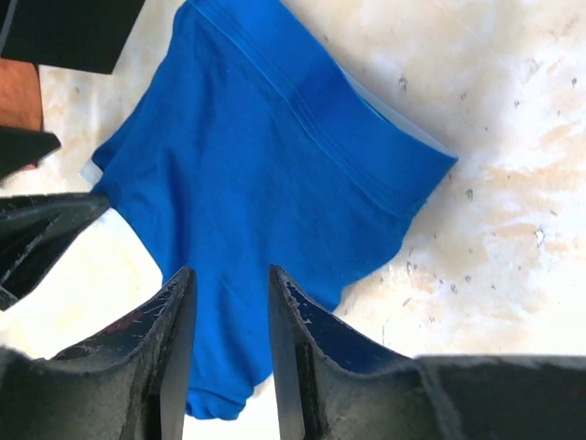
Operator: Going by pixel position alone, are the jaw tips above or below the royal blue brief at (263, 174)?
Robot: below
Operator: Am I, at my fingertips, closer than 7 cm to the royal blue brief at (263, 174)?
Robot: nope
